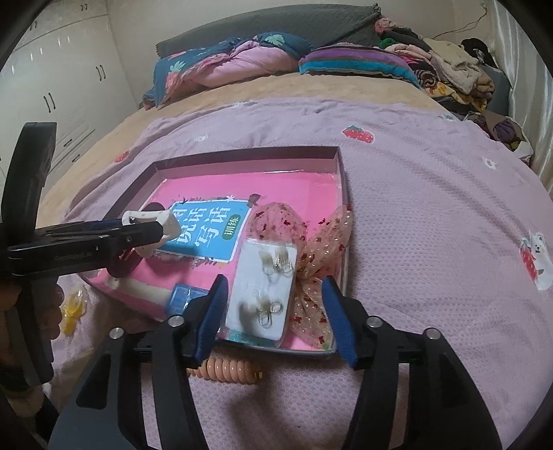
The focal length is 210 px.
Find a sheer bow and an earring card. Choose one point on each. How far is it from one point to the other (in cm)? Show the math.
Sheer bow: at (311, 263), depth: about 14.4 cm
Earring card: at (263, 291), depth: about 13.7 cm
Difference in the image plane: about 3.7 cm
Depth difference = 14.4 - 13.7 = 0.7 cm
Straight-line distance = sqrt(difference in the image plane^2 + depth difference^2) = sqrt(3.7^2 + 0.7^2) = 3.8 cm
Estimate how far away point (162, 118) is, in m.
0.594
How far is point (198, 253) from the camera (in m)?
0.206
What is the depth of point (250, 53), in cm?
90.2
